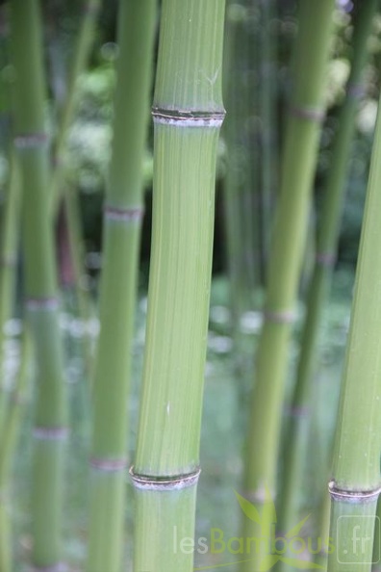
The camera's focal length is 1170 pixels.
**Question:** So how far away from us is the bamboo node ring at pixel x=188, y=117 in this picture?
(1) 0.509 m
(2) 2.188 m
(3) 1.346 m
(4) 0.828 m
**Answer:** 4

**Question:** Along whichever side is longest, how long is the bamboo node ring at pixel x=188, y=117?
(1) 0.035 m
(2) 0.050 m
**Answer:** 2

